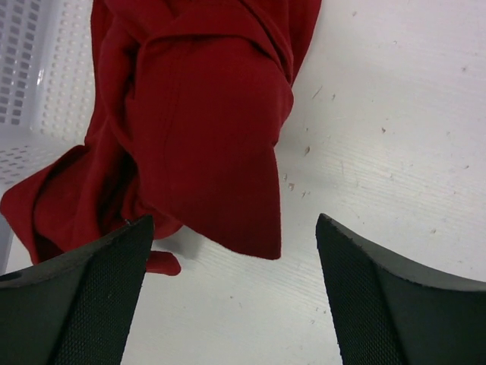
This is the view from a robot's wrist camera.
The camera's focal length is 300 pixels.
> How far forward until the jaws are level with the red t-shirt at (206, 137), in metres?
0.040
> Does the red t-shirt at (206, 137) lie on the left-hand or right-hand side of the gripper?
left
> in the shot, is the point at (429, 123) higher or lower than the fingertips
higher
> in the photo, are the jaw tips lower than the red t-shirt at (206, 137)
yes
